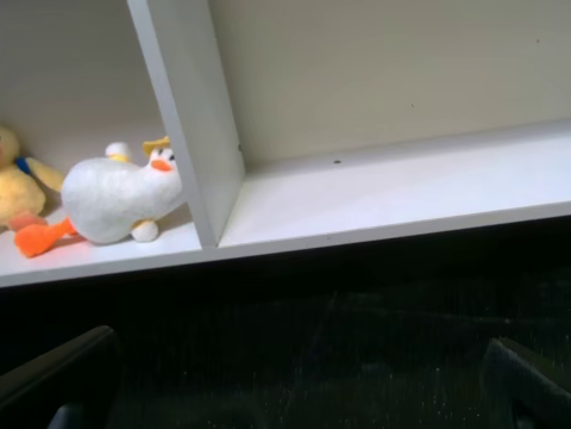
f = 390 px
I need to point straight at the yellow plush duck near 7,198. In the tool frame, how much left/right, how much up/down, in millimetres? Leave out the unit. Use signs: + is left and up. +314, -98
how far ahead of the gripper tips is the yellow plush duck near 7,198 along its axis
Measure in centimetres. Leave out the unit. 28.3
